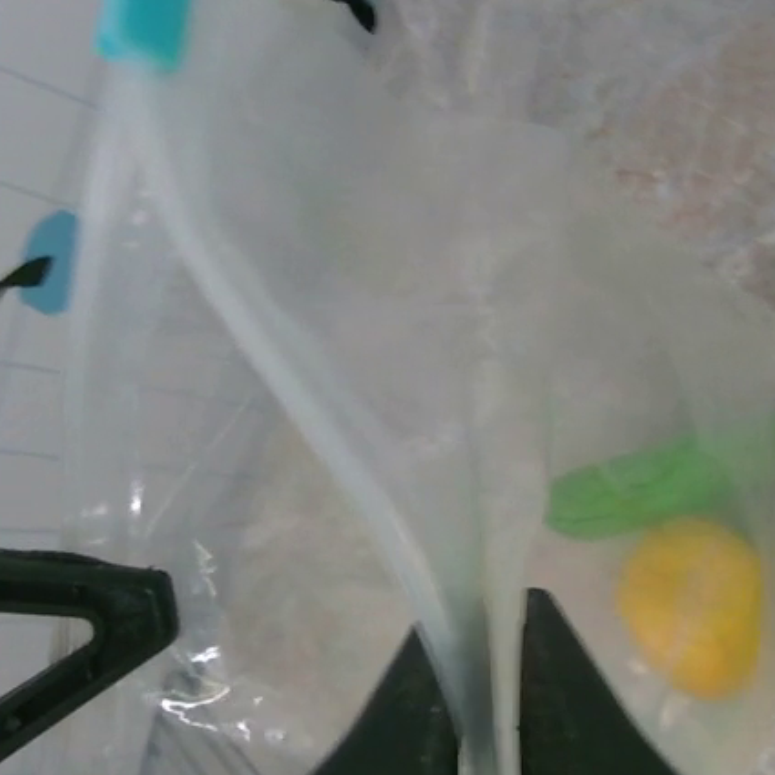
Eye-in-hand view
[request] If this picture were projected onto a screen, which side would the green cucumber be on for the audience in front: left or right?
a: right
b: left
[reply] a: right
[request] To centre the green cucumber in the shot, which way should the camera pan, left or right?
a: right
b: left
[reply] a: right
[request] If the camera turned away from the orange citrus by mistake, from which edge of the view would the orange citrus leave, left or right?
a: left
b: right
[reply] b: right
